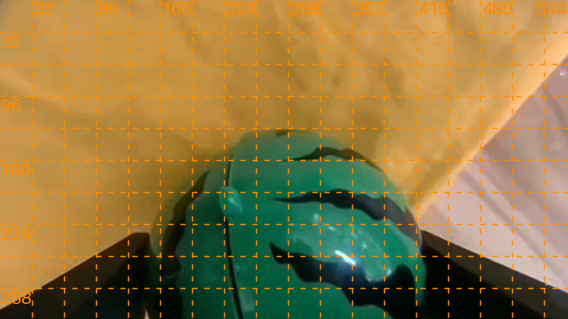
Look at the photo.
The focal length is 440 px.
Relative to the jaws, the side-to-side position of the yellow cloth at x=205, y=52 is 2 cm to the left.
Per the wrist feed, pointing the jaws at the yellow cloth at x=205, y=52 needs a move up.
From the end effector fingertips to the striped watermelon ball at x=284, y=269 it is 3 cm.
